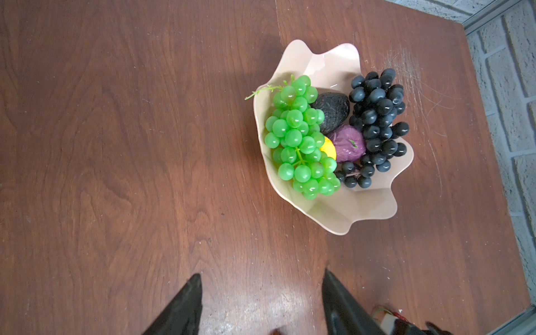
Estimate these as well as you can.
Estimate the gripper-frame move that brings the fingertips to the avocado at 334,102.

99 mm right, then 52 mm up, then 208 mm forward

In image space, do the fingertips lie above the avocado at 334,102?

No

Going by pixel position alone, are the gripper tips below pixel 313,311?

No

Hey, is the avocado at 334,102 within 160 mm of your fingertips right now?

No

